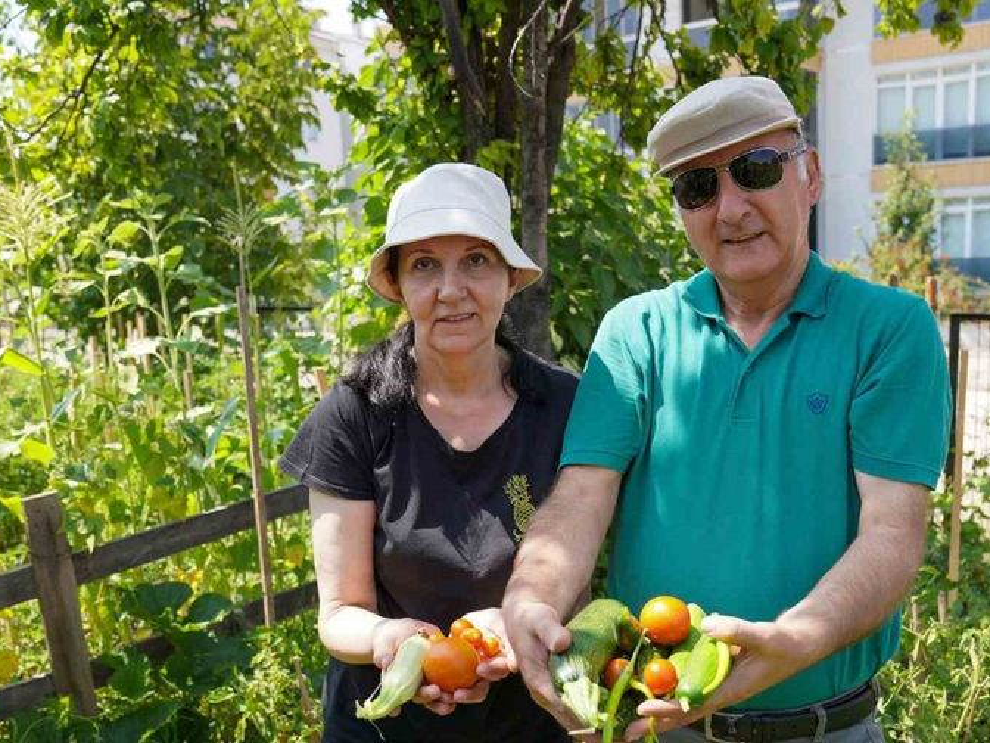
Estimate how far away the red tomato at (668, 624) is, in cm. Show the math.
Endpoints: (638, 621), (691, 621)
Real span ≈ 8.8 cm
Span in the image = 691 − 638 = 53 px
Focal length ≈ 920 px
Distance from the camera = focal length × real span / span in the image = 920 × 8.8 / 53 = 152.8 cm
